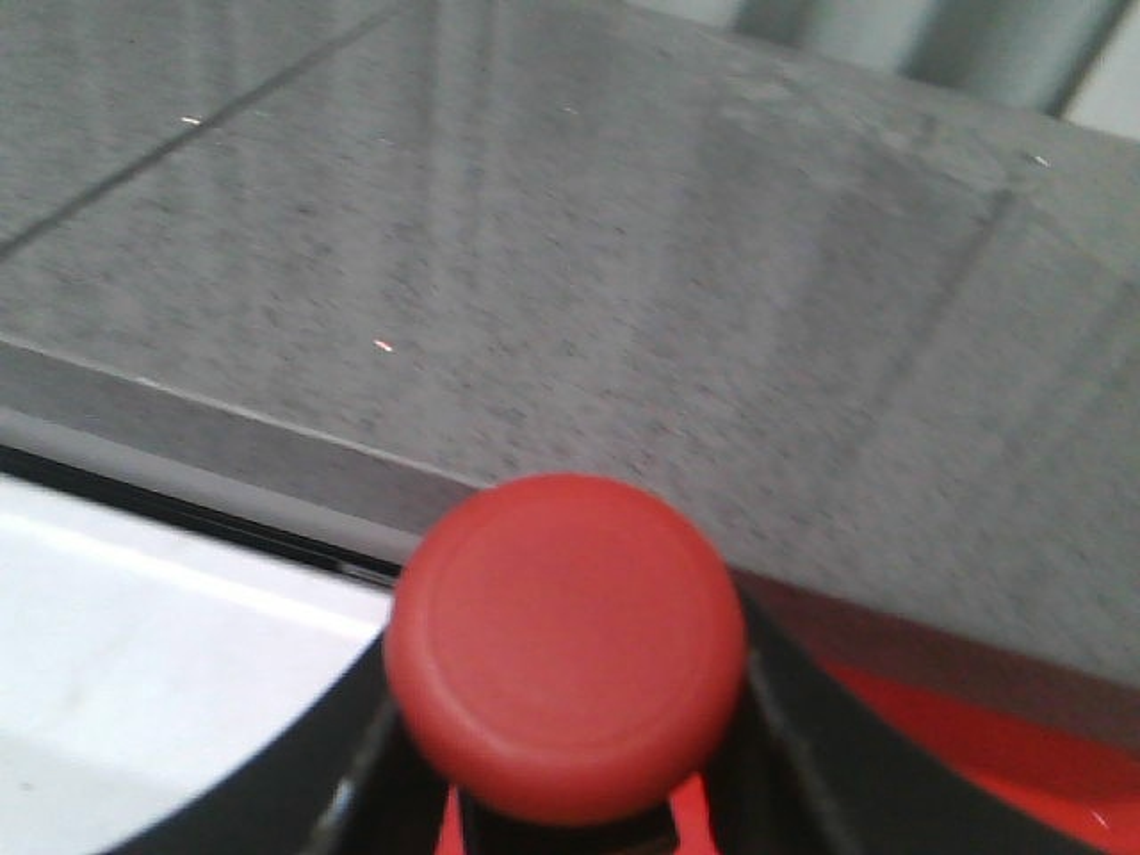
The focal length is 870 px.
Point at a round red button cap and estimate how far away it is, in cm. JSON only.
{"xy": [563, 642], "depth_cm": 8.1}
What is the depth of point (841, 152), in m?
0.632
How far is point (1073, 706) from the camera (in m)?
0.329
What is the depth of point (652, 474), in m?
0.348
